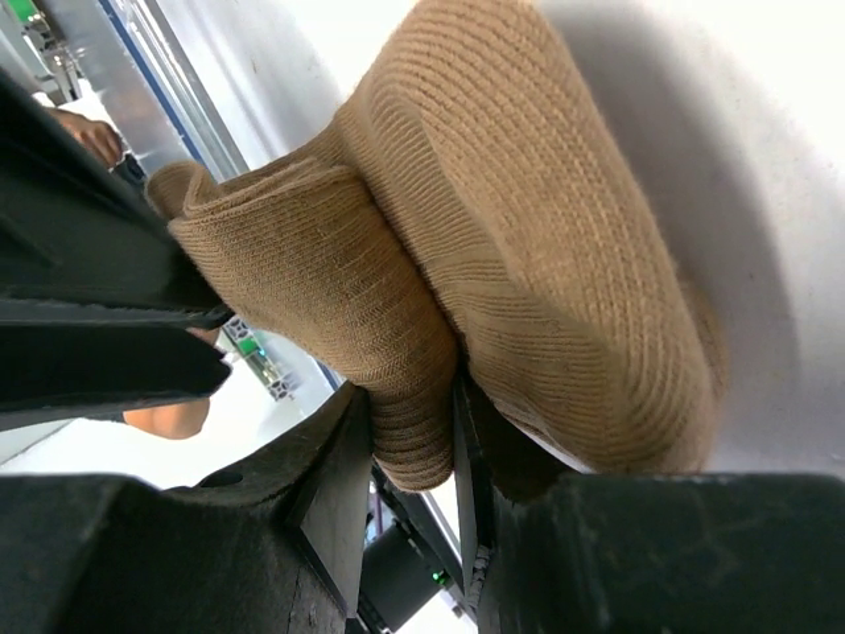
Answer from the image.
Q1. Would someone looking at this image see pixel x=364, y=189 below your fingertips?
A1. no

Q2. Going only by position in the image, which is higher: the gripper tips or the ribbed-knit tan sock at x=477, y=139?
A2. the ribbed-knit tan sock at x=477, y=139

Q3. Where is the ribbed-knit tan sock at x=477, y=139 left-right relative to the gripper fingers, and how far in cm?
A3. right 1.1 cm

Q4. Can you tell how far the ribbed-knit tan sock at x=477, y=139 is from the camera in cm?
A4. 7.0 cm

